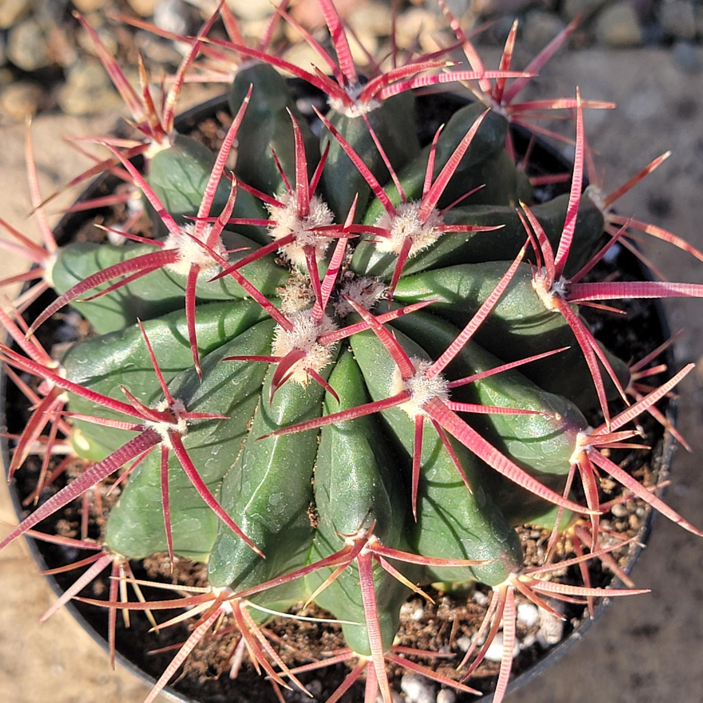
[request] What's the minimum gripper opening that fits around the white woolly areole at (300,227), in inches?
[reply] 0.4in
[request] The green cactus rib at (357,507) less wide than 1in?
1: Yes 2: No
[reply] 1
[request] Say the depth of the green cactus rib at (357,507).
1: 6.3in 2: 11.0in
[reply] 1
